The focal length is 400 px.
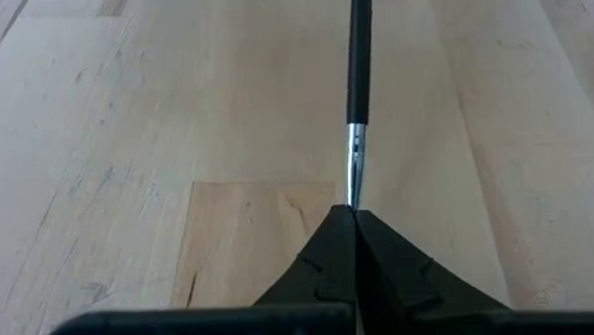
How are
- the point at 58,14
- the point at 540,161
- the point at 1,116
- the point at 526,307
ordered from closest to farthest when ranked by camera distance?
the point at 526,307, the point at 540,161, the point at 1,116, the point at 58,14

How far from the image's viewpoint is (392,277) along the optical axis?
6.8 cm

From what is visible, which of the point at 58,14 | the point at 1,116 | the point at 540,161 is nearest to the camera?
the point at 540,161

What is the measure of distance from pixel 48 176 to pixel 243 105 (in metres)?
0.06

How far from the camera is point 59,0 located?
0.17 meters

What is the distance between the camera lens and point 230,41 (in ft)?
0.51

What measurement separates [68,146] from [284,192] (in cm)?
7.3

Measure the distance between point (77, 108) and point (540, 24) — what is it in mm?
178

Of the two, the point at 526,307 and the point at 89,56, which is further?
the point at 89,56

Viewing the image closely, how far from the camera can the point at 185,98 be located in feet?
0.46

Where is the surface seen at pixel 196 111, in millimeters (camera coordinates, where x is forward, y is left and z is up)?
(138, 34, 19)

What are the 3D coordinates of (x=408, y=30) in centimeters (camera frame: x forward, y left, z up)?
(15.4, -4.4, 5.4)

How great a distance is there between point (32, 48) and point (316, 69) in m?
0.11

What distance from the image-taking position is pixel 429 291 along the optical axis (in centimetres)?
6.3

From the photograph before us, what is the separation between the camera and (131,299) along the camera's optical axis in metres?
0.10

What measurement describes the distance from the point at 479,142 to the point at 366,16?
5.4 cm

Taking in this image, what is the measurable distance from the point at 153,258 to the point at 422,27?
12.8 centimetres

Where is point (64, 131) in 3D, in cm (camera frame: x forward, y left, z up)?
(13.6, 7.6, 1.2)

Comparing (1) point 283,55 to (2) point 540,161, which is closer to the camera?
(2) point 540,161

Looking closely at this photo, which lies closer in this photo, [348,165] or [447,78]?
[348,165]

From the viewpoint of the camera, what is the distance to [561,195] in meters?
0.11

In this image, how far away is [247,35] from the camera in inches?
6.18

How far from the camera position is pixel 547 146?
12.3 centimetres
